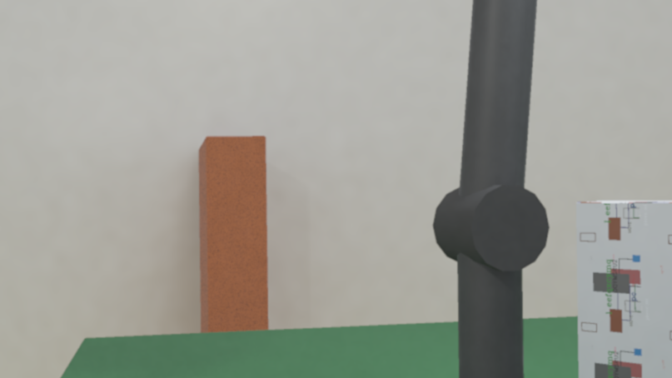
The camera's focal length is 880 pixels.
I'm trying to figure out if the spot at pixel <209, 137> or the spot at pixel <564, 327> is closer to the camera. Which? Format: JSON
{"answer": "spot at pixel <564, 327>"}

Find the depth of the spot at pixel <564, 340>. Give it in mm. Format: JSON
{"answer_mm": 1045}

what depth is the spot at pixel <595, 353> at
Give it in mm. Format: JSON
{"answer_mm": 580}

